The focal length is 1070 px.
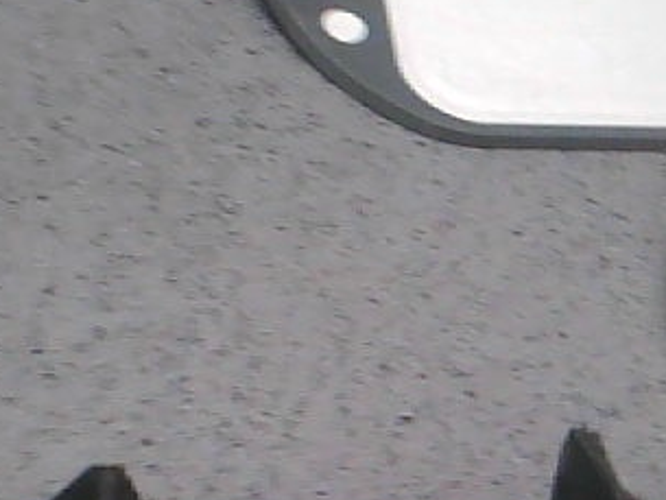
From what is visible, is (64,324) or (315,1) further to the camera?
(315,1)

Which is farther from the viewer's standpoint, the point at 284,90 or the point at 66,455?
the point at 284,90

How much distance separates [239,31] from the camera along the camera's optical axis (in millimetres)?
379

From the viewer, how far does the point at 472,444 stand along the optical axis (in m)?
0.30

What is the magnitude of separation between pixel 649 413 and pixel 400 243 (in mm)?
93

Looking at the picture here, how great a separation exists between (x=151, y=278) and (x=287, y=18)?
11.4cm

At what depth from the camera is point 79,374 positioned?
29.1cm

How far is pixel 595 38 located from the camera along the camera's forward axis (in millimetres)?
407

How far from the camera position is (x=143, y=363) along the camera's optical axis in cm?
29.7

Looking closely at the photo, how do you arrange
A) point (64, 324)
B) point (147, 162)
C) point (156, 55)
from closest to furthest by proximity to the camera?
point (64, 324) < point (147, 162) < point (156, 55)

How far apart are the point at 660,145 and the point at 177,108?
0.17m

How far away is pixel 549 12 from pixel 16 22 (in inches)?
7.59

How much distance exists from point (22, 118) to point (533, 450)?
18.5cm

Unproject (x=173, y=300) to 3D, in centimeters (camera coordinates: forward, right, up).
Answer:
(31.1, -4.6, -1.5)

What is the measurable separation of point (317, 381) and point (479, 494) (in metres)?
0.06

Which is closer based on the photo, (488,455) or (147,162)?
(488,455)

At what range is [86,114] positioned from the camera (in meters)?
0.34

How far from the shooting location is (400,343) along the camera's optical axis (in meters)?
0.32

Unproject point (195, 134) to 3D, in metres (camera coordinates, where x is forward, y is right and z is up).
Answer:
(0.348, -0.044, 0.037)

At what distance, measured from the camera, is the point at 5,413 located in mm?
280

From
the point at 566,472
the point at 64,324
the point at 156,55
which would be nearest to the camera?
the point at 566,472

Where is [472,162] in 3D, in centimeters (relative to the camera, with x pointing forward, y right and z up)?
(36.6, 4.8, 3.0)

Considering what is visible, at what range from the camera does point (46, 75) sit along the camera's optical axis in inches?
13.76
